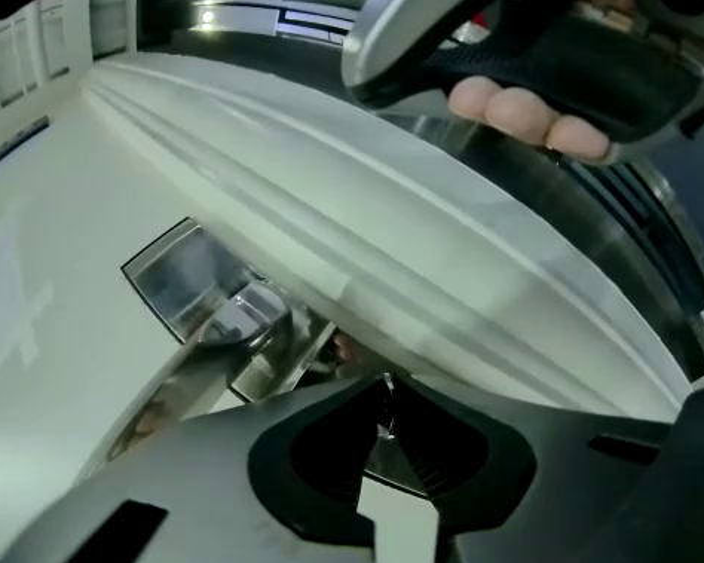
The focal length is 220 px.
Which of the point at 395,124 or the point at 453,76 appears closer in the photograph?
the point at 453,76

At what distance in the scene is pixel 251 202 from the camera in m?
0.149

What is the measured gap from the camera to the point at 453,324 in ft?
0.442

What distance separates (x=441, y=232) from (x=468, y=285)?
0.148 feet

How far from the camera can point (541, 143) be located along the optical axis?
0.175ft

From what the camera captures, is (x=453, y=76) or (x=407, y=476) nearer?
(x=453, y=76)

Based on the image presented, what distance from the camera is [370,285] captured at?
5.41 inches

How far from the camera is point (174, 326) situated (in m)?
0.117

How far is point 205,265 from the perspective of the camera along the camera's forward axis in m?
0.142

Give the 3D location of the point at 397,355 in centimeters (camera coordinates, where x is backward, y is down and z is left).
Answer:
(-14.5, 5.0, -3.0)

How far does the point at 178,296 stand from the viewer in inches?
5.00

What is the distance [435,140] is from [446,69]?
0.316 meters

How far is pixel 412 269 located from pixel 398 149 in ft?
0.729

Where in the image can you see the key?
(383, 416)

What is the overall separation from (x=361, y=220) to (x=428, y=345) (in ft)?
0.318

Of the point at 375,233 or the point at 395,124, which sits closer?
the point at 375,233

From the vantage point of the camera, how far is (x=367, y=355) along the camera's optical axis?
13.4cm

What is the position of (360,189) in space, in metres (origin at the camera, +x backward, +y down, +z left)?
(-0.165, -0.071, -0.005)
